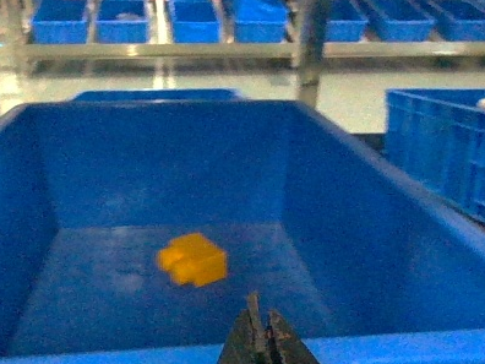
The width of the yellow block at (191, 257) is 0.082 metres.
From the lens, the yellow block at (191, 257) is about 0.553 metres away.
